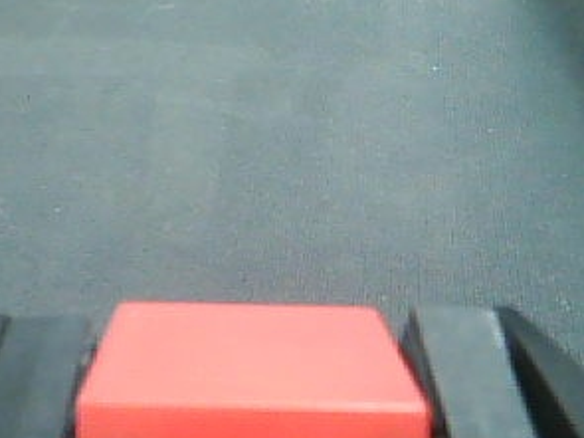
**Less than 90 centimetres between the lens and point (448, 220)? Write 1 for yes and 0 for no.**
1

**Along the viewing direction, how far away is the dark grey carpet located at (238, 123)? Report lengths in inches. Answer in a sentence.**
Relative to the camera, the dark grey carpet located at (238, 123) sits at a depth of 25.2 inches.

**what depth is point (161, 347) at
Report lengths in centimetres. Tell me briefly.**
The range from the camera to point (161, 347) is 10.2 centimetres.

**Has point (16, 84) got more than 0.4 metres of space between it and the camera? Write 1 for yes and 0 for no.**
1

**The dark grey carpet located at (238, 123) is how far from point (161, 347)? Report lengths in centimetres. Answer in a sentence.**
The distance from point (161, 347) to the dark grey carpet located at (238, 123) is 54.4 centimetres.

